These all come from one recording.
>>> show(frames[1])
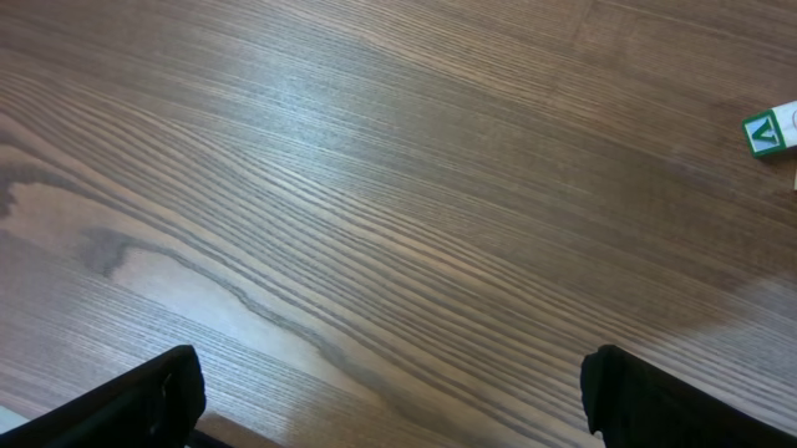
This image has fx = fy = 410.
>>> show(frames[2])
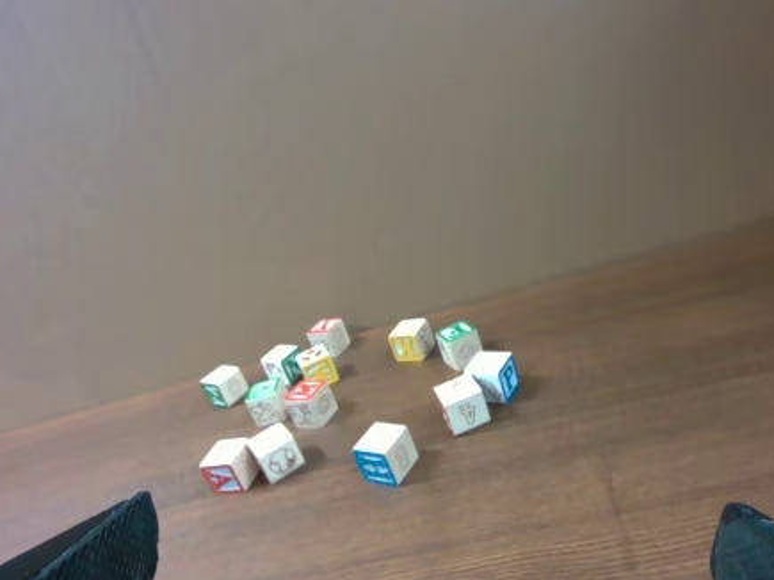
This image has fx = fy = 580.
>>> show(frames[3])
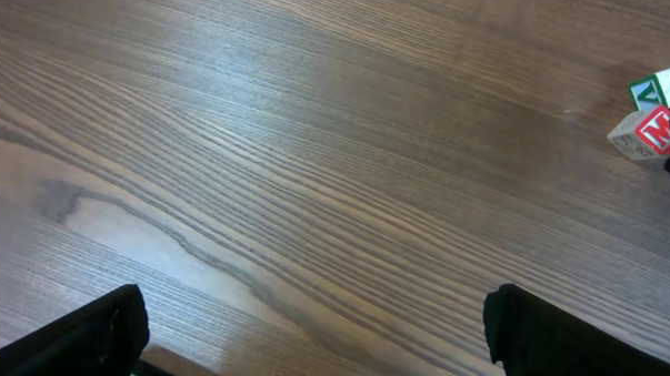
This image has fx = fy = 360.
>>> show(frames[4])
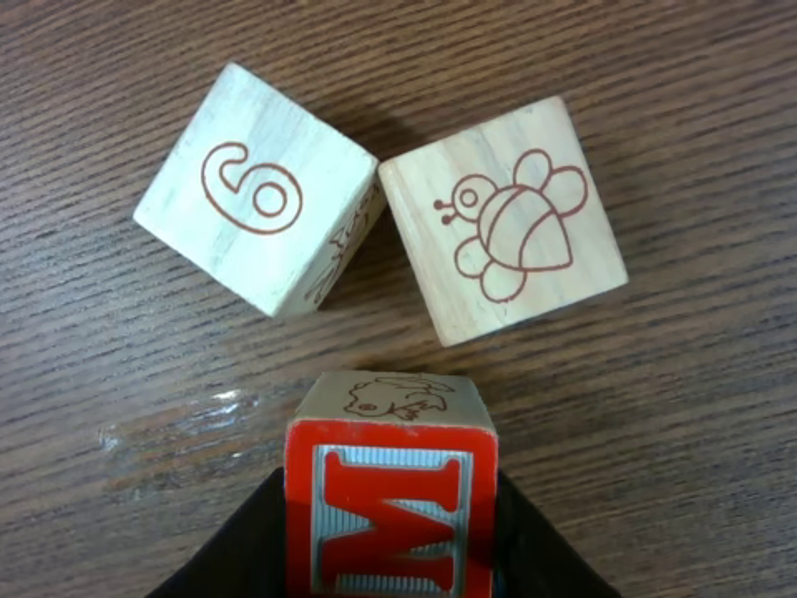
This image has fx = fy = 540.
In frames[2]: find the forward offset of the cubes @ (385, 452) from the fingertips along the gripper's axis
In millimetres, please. 241 millimetres
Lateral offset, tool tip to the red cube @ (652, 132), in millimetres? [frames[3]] Right: 254 millimetres
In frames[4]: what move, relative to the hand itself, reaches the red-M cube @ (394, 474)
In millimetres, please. Right: 1 millimetre, then up: 16 millimetres, then back: 12 millimetres
